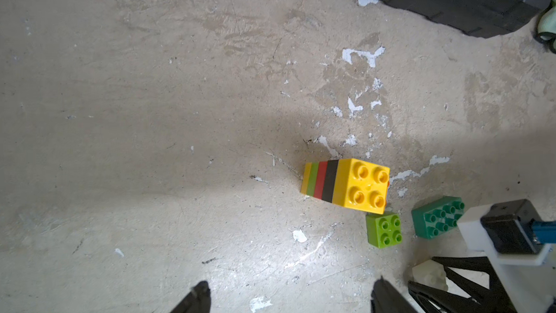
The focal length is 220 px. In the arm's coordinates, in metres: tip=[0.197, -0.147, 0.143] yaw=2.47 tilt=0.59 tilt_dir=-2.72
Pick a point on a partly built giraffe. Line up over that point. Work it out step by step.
Partly built giraffe: at (345, 187)
Where the gripper would land: (257, 227)
Gap right in the picture: about 0.047 m
Gap up in the picture: about 0.042 m
Picture right, in the arm's axes = (cos(yaw), sin(yaw)) = (cos(2.47), sin(2.47)) = (-0.783, 0.622)
Picture up, in the arm's axes = (-sin(yaw), cos(yaw)) = (-0.622, -0.783)
Move = gap right * picture right + gap up * picture up = 0.047 * (-0.783, 0.622) + 0.042 * (-0.622, -0.783) = (-0.063, -0.004) m
Goal = tip + move = (0.197, -0.147) + (-0.063, -0.004) = (0.134, -0.151) m
Distance to move = sqrt((-0.063)^2 + (-0.004)^2) = 0.063 m
Already lined up (within 0.02 m)? 0.063 >= 0.02, so no
